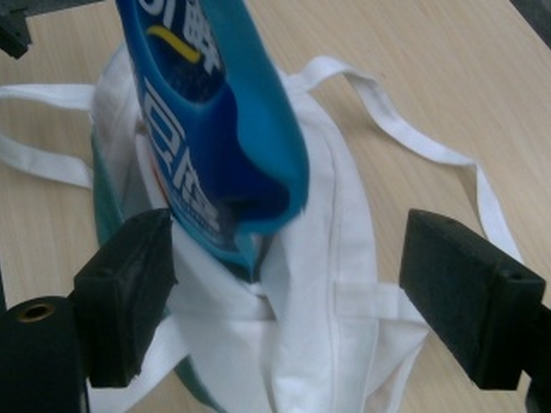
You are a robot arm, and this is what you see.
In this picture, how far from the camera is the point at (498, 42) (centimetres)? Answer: I'd say 43.2 cm.
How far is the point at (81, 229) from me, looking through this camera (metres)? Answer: Its depth is about 0.303 m.
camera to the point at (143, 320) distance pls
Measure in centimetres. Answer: Close to 7.2 cm.
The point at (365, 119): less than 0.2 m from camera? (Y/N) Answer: N.
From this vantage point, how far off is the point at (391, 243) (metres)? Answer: I'd estimate 0.327 m.
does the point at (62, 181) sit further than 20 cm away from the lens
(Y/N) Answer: Y.
